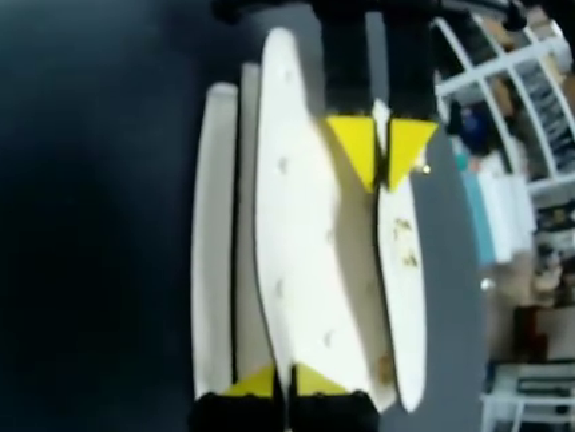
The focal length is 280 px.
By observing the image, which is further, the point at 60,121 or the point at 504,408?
the point at 504,408

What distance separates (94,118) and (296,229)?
12.3 cm

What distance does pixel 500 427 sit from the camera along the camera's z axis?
1969 mm

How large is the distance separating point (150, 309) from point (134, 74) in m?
0.14

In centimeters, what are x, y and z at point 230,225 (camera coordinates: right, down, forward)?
(-2.8, 0.4, 14.0)

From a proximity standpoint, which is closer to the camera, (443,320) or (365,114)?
(365,114)

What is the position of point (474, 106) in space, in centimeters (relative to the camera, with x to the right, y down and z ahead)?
(199.4, -127.2, 245.1)

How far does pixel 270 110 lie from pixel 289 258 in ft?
0.21

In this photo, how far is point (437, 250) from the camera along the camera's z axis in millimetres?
297

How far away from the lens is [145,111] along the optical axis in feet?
0.46

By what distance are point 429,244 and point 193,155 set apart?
25.7 centimetres

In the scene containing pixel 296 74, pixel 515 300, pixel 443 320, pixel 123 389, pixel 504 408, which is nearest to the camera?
pixel 123 389

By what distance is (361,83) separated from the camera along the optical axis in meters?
0.12

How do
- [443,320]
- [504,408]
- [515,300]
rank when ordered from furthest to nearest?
[515,300] → [504,408] → [443,320]

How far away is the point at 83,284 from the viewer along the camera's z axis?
0.10 metres

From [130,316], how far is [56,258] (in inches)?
1.78

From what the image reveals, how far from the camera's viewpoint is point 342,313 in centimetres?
13.1

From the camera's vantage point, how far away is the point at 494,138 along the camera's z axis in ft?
7.38

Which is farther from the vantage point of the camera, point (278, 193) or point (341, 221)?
point (341, 221)

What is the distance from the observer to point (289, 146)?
0.13 meters

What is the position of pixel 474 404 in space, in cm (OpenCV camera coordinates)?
(32.0, 30.0, 32.2)

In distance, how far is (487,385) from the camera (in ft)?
7.43

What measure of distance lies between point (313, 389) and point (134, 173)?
128mm
